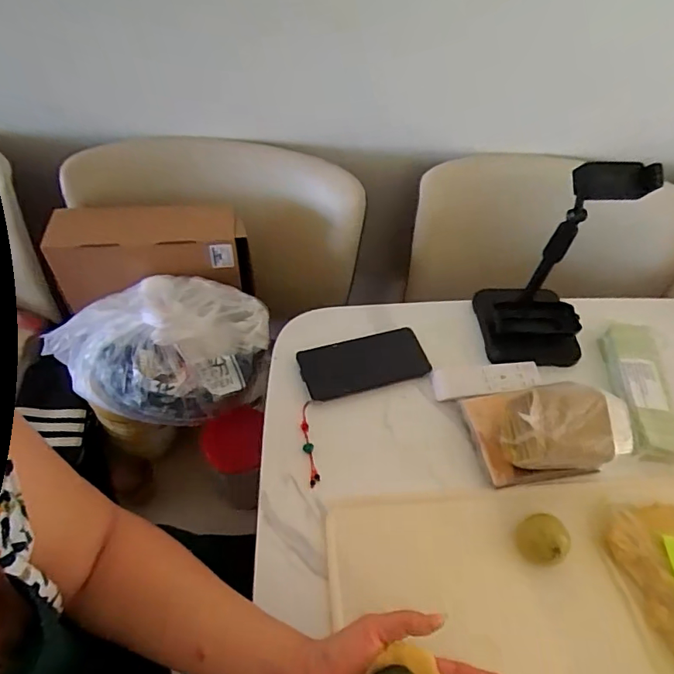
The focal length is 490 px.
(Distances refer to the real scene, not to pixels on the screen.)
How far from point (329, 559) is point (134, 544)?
7.39 inches

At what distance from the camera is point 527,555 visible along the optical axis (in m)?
0.48

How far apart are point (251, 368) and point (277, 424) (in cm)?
10.4

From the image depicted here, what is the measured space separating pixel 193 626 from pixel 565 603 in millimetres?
357

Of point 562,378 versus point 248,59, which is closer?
point 248,59

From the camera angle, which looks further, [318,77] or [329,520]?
[318,77]

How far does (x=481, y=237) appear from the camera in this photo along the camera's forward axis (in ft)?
2.65

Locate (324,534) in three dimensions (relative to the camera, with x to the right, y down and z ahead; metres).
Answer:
(-0.012, 0.205, 0.504)

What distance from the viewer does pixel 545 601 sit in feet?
1.61

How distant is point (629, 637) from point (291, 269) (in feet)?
2.02

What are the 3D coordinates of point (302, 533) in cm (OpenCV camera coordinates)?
(-3.6, 20.4, 50.4)

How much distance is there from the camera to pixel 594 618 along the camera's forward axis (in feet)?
1.55

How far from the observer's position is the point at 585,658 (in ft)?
1.51

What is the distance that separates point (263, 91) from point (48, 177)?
336mm

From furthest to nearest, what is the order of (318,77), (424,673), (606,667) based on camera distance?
(318,77) > (606,667) > (424,673)

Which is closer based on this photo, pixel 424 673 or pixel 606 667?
pixel 424 673

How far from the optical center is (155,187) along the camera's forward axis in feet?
2.36

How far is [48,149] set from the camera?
2.232 feet

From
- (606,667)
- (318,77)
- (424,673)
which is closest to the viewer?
(424,673)

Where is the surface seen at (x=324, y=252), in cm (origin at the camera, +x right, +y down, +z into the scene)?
(-1.9, -13.4, 76.6)

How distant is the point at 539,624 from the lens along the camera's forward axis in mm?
484

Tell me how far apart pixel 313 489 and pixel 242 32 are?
47.5cm

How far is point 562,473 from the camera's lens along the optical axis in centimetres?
53.9
